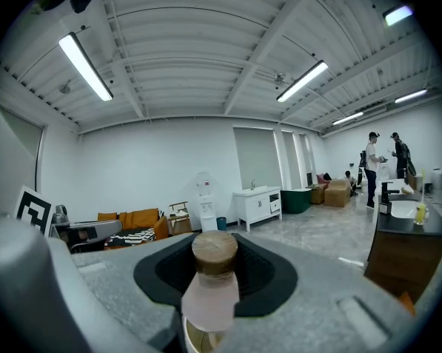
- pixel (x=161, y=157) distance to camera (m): 2.17
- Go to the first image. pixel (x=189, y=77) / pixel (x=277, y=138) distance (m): 2.91
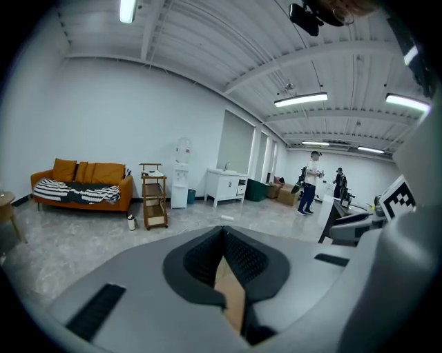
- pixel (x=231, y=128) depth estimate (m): 2.80
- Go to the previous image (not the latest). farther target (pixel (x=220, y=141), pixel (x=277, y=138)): pixel (x=277, y=138)
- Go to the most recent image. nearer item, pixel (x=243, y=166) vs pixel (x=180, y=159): pixel (x=180, y=159)
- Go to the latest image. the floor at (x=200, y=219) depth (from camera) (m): 1.58
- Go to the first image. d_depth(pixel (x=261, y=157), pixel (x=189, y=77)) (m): 1.55
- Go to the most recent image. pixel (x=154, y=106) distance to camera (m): 1.54
